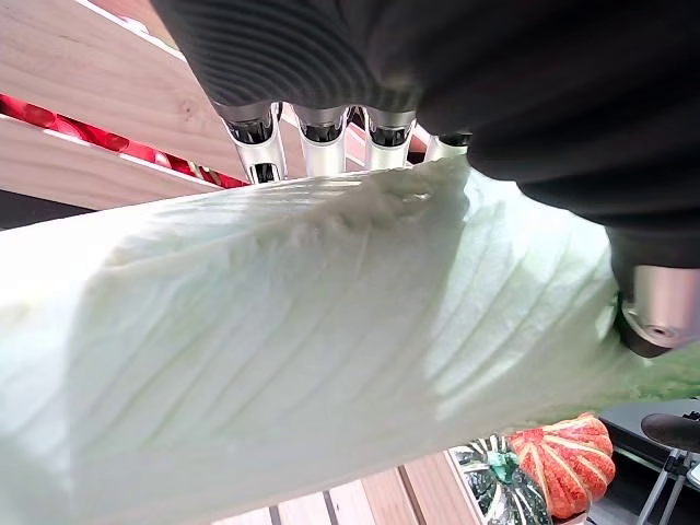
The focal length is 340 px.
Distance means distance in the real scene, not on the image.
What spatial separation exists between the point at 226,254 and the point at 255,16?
0.055 metres

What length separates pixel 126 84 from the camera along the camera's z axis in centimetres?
24.7

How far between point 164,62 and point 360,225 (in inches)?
9.92

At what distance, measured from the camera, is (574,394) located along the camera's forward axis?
10.5cm

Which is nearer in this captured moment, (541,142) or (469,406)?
(541,142)

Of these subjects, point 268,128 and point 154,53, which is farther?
point 154,53

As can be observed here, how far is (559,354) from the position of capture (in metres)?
0.102

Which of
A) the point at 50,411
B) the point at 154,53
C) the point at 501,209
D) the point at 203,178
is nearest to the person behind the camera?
the point at 50,411

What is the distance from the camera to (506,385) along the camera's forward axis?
10.0cm

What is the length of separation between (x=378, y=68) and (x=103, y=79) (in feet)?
0.892

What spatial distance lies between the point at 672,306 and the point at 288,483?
107mm

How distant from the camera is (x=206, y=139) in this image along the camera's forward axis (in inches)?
11.87

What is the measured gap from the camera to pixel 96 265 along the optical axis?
9.0 centimetres

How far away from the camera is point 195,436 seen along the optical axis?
0.082 m

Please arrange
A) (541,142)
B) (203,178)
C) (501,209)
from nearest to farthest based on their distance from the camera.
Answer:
1. (541,142)
2. (501,209)
3. (203,178)

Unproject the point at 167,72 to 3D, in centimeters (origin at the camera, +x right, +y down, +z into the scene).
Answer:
(-14.1, -15.6, 25.5)

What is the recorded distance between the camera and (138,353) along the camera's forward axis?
0.290 ft

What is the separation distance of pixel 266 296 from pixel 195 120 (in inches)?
10.37

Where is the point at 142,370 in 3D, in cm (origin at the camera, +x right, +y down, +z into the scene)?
(-5.5, 2.2, 8.8)

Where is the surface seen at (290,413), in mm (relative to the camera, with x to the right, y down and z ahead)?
(-17, 33, 87)

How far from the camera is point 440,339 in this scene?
9.4cm

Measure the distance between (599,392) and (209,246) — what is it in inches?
4.91

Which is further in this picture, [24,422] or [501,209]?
[501,209]
